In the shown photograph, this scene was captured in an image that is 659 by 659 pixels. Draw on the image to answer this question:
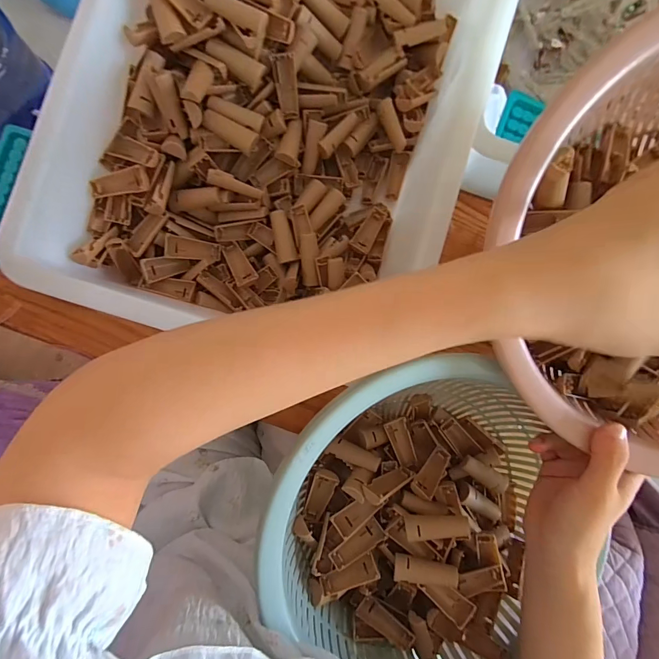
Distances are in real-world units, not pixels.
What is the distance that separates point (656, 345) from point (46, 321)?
1.636ft

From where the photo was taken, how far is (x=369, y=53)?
1.300 feet

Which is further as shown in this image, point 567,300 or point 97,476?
point 97,476

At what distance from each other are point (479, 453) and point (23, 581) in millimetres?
349

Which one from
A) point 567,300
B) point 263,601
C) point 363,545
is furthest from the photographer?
point 363,545

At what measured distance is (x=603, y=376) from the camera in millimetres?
265

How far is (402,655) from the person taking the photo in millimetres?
320

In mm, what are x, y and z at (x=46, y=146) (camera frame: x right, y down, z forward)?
(-215, -137, 299)

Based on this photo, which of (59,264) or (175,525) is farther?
(175,525)

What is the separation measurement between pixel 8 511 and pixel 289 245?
29.5 centimetres

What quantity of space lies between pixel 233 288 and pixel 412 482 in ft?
0.790

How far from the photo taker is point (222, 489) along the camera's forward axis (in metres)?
0.404

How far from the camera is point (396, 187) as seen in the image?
1.402 feet

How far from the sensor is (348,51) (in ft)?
1.280

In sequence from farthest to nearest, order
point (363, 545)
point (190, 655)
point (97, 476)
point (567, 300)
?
point (363, 545)
point (190, 655)
point (97, 476)
point (567, 300)

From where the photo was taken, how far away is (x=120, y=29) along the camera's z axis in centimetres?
33.0

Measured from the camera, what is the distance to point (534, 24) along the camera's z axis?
0.442 m

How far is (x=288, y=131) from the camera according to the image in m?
0.384

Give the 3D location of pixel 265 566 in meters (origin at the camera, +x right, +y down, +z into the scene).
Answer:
(-0.043, 0.160, 0.250)

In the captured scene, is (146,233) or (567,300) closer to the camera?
(567,300)

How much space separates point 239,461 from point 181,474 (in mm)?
63

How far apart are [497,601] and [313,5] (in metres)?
0.567

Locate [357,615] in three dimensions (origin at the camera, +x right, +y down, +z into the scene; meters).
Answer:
(0.024, 0.249, 0.322)
